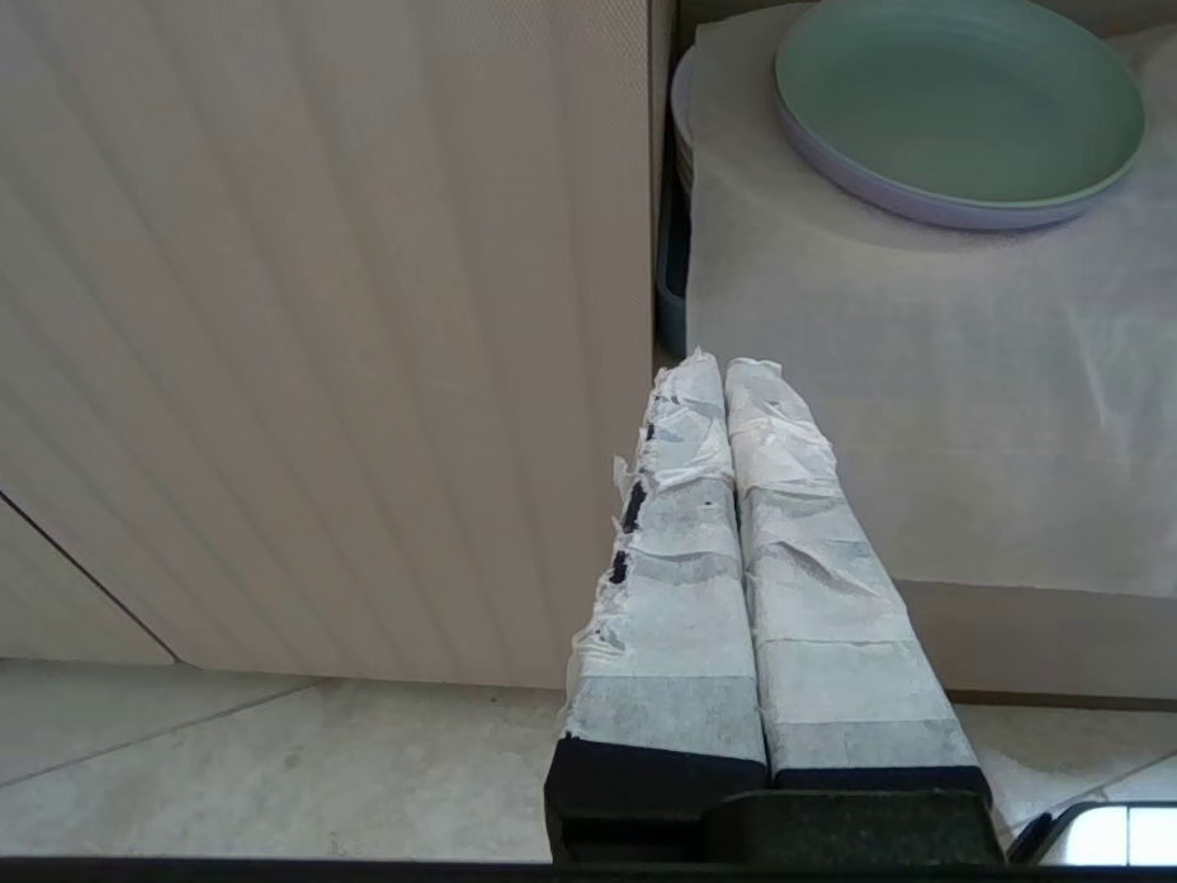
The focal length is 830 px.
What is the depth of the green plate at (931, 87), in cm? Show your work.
True size ≈ 19.3 cm
Edges: (776, 54), (1143, 133)
Apparent size = sqrt((1143 - 776)^2 + (133 - 54)^2) = 375 px
Distance from the camera = focal length * true size / apparent size = 830 * 19.3 / 375 = 42.7 cm
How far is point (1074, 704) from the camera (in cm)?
67.1
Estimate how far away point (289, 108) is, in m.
0.287
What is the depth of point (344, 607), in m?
0.574
